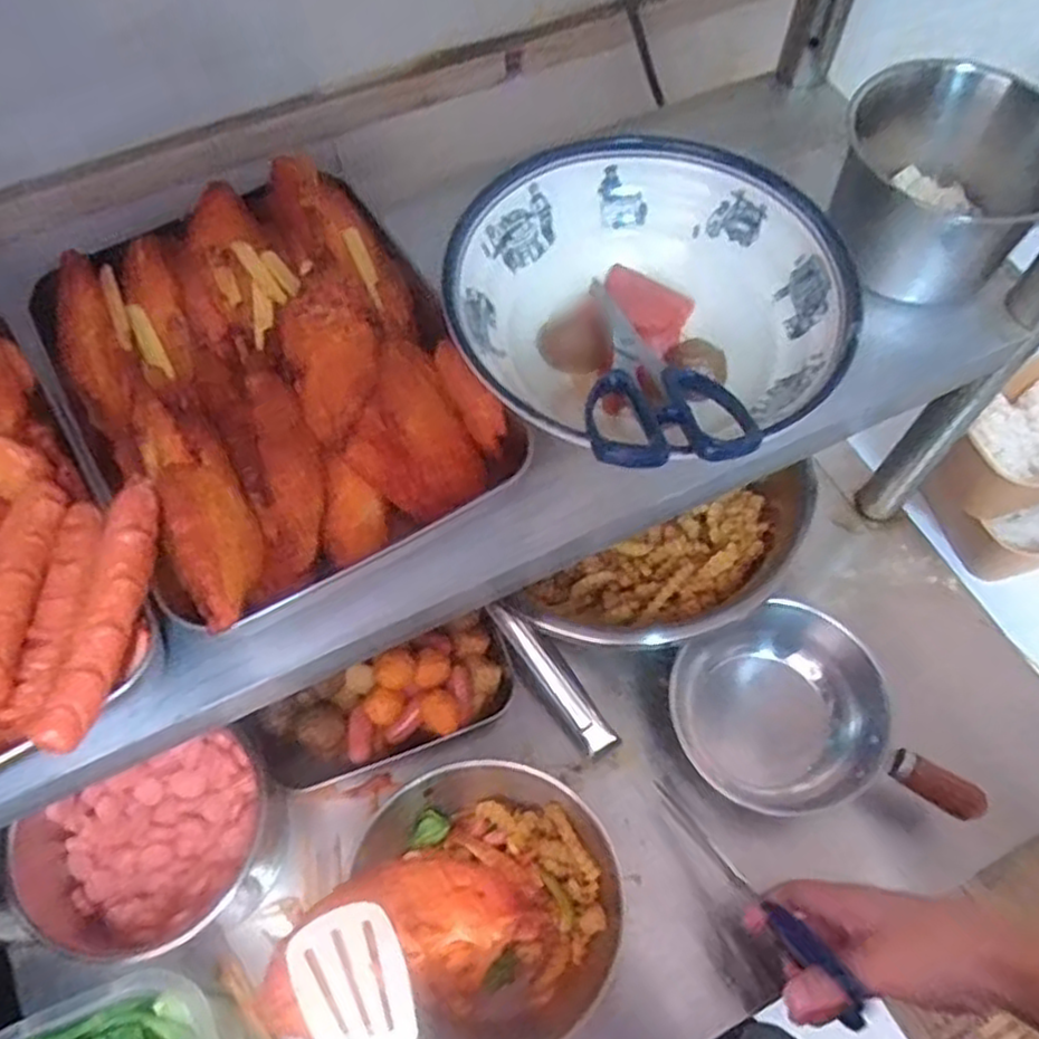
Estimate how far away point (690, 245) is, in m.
0.40
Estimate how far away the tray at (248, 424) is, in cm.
41.7
